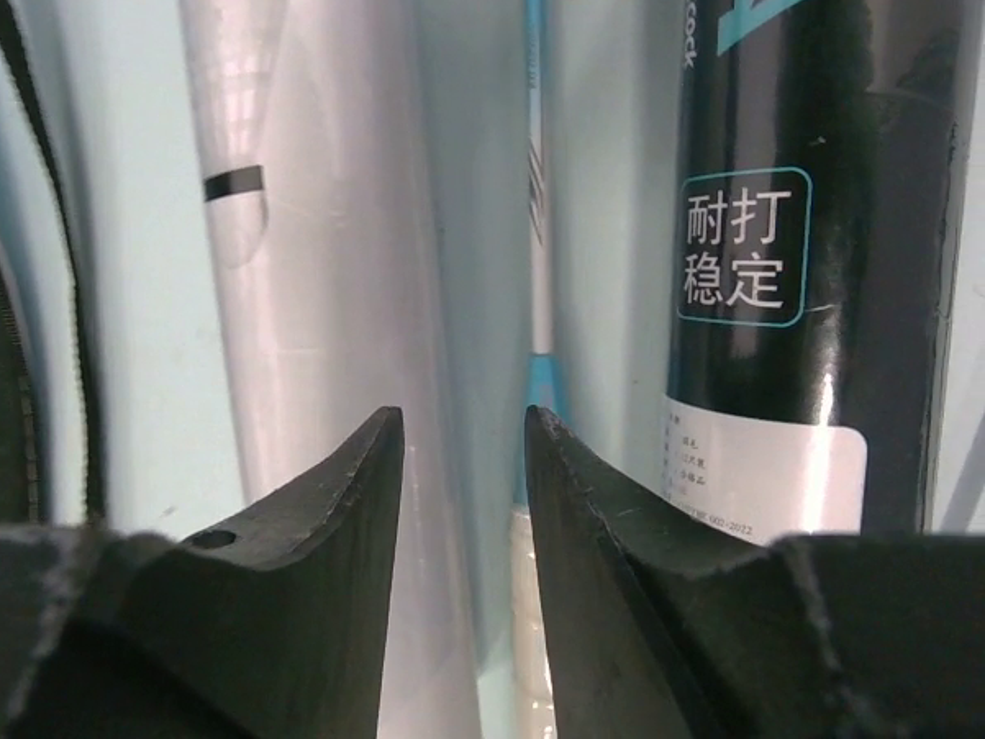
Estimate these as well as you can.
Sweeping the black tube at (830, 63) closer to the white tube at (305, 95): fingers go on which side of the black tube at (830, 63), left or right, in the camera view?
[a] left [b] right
b
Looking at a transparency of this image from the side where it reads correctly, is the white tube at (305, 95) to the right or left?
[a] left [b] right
a
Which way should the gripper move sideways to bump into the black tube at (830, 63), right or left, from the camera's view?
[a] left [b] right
b
